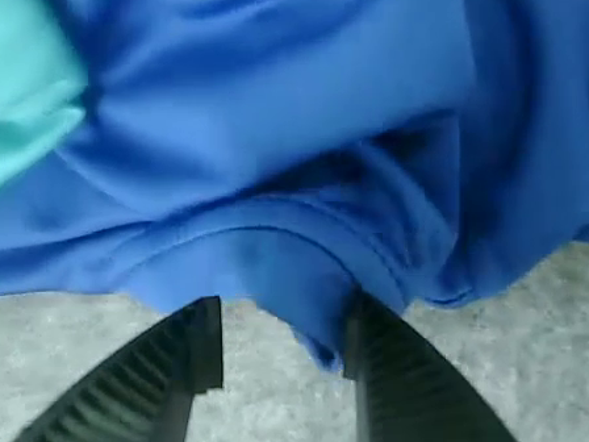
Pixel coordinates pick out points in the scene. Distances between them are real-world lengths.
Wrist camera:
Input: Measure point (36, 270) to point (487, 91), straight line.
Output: around 13.0 cm
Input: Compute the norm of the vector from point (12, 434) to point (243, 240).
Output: around 12.2 cm
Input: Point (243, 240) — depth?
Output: around 13.5 cm
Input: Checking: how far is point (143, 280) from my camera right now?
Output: around 15.8 cm
